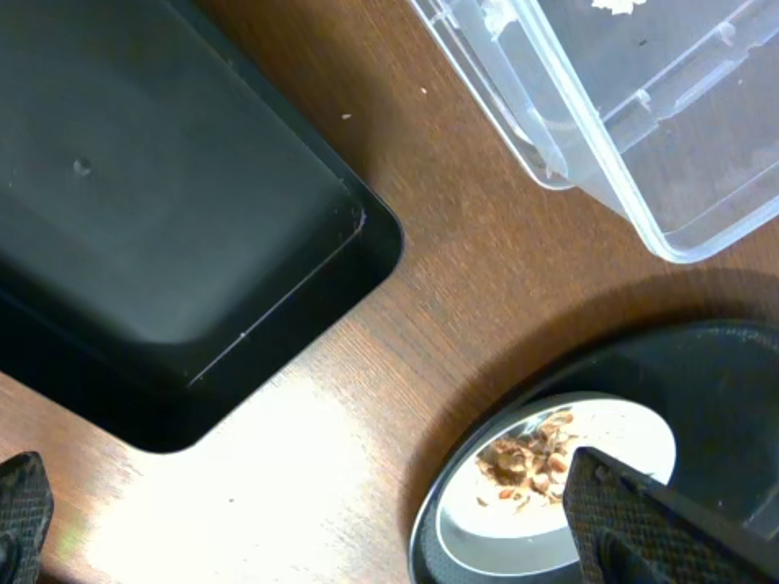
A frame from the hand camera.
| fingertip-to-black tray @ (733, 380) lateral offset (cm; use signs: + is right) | +31.4 |
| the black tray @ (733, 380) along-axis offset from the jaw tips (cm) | 25.4 |
